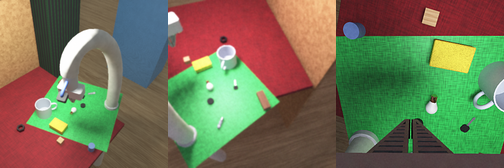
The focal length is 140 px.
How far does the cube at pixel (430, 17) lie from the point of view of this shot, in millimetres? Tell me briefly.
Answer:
About 291 mm.
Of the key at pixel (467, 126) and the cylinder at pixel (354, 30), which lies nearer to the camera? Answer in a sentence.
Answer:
The cylinder is closer to the camera.
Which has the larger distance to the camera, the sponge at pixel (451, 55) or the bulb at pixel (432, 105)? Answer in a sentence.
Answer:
The bulb is deeper.
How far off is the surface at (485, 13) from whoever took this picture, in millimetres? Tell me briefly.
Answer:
Close to 315 mm.
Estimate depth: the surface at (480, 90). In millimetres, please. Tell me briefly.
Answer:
Depth: 383 mm.
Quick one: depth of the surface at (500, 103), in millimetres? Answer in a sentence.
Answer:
It's about 341 mm away.
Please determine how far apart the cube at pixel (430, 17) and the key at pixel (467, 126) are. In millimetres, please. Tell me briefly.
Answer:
Just about 310 mm.
